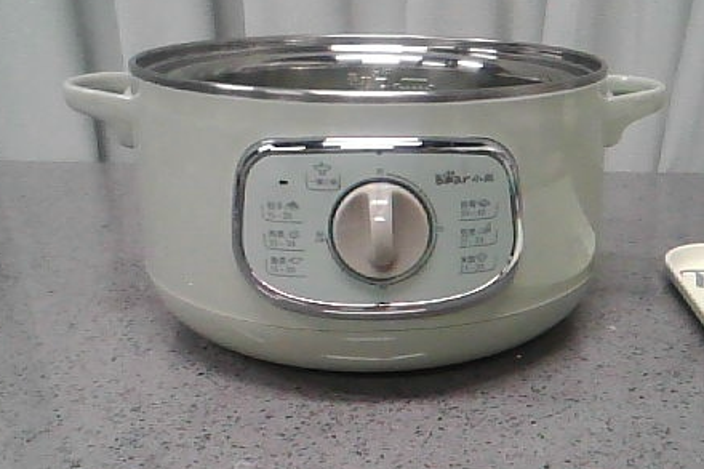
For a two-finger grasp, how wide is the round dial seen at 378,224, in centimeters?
3.9 cm

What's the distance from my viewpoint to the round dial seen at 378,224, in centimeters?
30.9 cm

